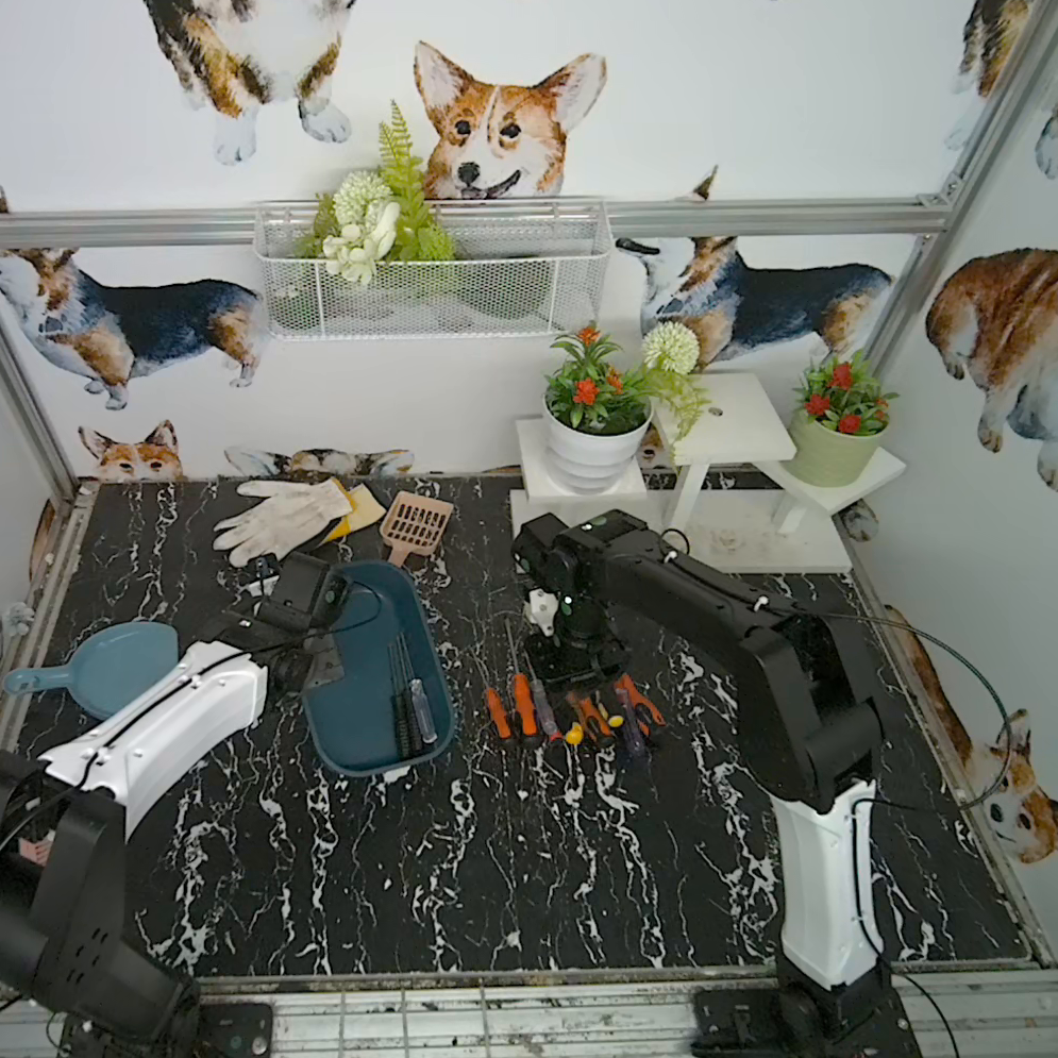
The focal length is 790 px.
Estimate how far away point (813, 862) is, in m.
0.600
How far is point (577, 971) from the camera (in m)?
0.803
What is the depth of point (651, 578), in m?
0.664
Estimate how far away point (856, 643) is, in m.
0.570
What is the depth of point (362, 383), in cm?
114.1
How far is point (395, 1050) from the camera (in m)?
0.765
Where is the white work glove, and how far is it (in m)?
(292, 509), 1.176 m
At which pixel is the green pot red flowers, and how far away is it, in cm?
(840, 426), 93.9 cm
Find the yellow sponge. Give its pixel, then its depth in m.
(363, 506), 1.192 m
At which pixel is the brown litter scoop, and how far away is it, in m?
(419, 525), 1.182 m
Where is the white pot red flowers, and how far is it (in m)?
(597, 414), 0.889 m
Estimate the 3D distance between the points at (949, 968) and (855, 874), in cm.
34.4
